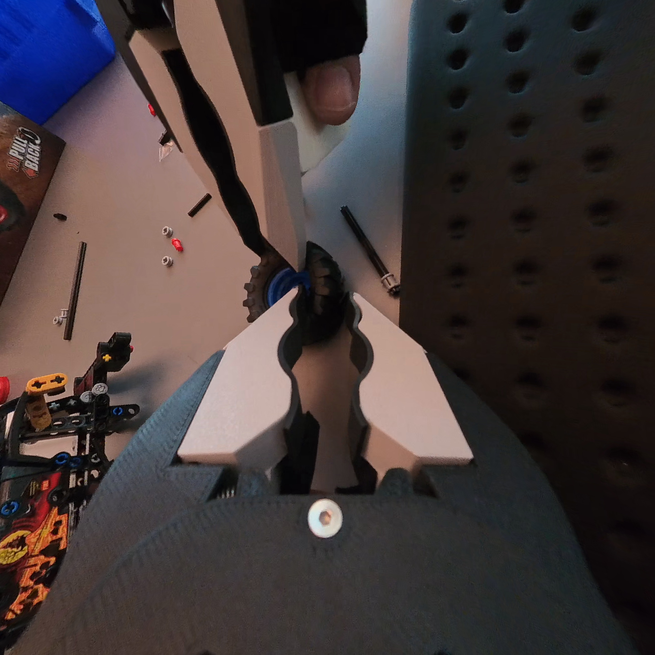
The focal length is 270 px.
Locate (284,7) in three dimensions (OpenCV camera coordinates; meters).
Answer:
(-0.013, -0.096, 0.082)

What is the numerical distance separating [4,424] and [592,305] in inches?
10.67

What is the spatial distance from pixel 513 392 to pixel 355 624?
9.1 cm

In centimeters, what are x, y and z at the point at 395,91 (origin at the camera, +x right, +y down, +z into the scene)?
(4.0, -14.0, 16.3)

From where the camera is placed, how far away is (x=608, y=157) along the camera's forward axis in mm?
101

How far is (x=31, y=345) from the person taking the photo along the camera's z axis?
0.271 metres

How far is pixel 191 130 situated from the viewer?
11.6cm

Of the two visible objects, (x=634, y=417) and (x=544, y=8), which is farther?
(x=544, y=8)

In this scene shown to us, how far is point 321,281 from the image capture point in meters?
0.134

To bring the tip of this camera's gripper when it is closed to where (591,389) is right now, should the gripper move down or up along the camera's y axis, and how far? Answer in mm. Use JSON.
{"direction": "down", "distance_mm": 36}

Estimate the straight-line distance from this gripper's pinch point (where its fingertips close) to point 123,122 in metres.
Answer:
0.305

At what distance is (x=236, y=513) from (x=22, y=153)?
1.467 feet

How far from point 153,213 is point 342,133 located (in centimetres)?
18.8

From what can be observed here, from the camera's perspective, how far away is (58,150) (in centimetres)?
31.4

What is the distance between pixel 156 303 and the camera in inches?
8.36

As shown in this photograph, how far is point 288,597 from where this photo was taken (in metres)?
0.041

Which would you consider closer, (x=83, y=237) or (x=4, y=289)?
(x=83, y=237)

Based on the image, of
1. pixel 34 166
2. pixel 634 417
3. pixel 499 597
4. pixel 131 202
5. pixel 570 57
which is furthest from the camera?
pixel 34 166

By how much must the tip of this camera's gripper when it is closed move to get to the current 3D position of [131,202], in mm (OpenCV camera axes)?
(-177, -97, 95)

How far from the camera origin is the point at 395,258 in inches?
5.75

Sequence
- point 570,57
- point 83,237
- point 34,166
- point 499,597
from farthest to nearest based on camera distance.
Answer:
point 34,166 > point 83,237 > point 570,57 > point 499,597

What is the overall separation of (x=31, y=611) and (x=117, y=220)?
0.867 ft

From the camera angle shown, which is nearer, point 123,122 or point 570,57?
point 570,57

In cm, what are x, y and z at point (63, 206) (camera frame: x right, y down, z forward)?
(-28.2, -12.9, 29.4)

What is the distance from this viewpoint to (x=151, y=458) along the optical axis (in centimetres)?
6.3

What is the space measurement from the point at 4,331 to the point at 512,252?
0.466m

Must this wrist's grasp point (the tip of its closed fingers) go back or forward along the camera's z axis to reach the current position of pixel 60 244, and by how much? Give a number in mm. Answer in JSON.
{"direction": "forward", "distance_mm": 131}
